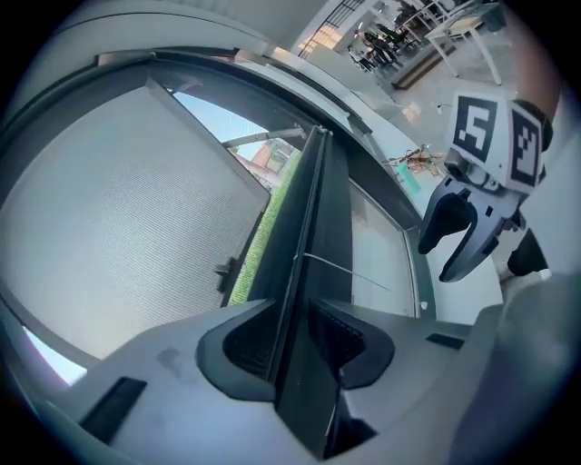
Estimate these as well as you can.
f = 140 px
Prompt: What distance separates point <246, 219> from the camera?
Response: 52.5 cm

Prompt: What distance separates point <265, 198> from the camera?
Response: 60.3 cm

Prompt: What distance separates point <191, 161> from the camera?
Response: 38.4 cm

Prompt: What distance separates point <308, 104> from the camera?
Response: 32.0 cm

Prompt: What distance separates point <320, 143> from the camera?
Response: 25.7 cm

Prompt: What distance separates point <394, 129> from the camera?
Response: 120.5 cm

